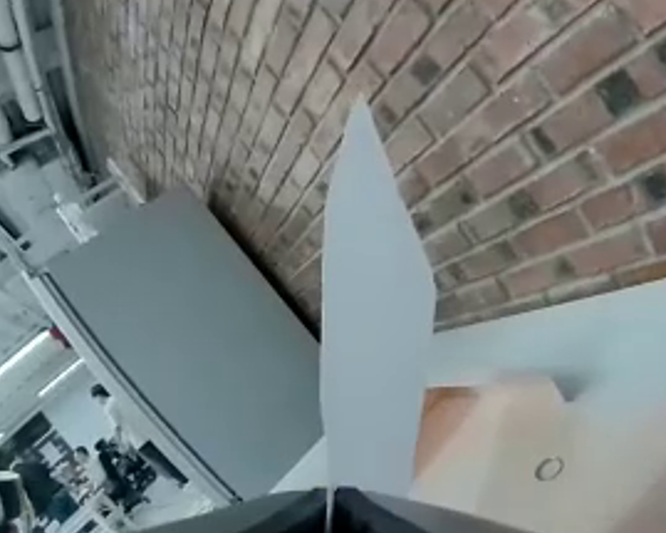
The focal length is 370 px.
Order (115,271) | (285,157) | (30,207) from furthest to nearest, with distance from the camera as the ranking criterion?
(30,207), (115,271), (285,157)

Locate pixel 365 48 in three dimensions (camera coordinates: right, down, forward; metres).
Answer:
(0.048, -0.338, 0.547)

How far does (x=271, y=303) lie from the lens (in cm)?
114.3

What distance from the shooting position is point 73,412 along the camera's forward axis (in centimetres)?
391.5

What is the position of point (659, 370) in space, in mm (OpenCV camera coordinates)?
(321, 93, 287)

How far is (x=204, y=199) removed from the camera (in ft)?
4.291

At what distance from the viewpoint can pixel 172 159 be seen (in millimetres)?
1310

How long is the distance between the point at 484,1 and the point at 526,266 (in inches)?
15.13

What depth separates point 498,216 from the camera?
1.823 feet

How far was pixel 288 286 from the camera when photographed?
1248 mm

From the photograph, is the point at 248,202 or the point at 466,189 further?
the point at 248,202

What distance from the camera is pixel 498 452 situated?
0.359m

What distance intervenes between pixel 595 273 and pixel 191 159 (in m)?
1.166

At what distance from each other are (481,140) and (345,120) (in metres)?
0.257

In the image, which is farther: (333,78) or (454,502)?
(333,78)

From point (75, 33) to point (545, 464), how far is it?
1983mm

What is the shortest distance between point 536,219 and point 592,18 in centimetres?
27.5

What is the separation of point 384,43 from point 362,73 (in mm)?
68

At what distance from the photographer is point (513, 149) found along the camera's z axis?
18.85 inches

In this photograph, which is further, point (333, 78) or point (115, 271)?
point (115, 271)

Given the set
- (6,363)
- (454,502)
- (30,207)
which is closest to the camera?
(454,502)

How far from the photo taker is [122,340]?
920 millimetres

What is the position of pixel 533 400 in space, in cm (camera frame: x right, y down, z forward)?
(23.1, 14.9, 38.1)
